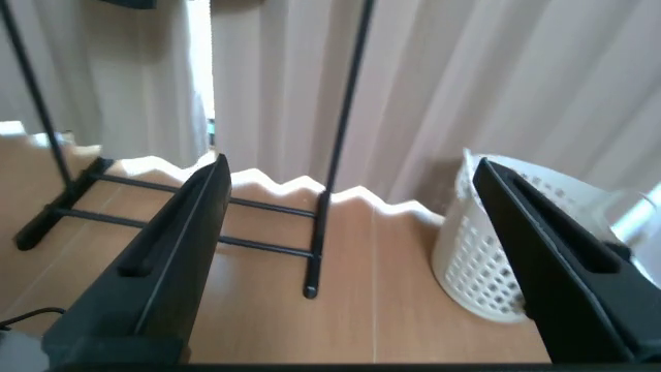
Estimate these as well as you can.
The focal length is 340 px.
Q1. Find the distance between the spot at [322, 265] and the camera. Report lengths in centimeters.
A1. Approximately 96.3 centimeters

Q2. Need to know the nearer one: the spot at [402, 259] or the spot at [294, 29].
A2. The spot at [294, 29]

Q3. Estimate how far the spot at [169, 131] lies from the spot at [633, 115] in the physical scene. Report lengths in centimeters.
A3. Approximately 134.9 centimeters

